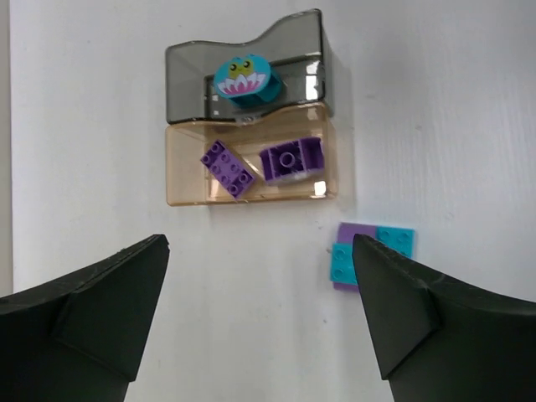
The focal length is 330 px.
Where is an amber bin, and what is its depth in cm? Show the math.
Location: (190, 186)
Edges: (248, 123), (252, 201)
Apparent size = √((252 − 248)² + (201 − 123)²) = 78 px
Real size ≈ 8.2 cm
Distance from the camera = focal length × real size ÷ apparent size = 330 × 8.2 ÷ 78 = 34.7 cm
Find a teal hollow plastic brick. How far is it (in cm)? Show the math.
Location: (341, 274)
Edges: (343, 244), (343, 283)
Apparent size = 283 − 244 = 39 px
Real size ≈ 3.2 cm
Distance from the camera = focal length × real size ÷ apparent size = 330 × 3.2 ÷ 39 = 27.1 cm
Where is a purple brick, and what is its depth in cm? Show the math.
Location: (222, 163)
Edges: (217, 179), (238, 158)
Apparent size = √((238 − 217)² + (179 − 158)²) = 30 px
Real size ≈ 3.1 cm
Distance from the camera = focal length × real size ÷ apparent size = 330 × 3.1 ÷ 30 = 34.1 cm
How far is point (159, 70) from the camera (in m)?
0.410
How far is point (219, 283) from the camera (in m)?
0.370
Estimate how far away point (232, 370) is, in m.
0.361
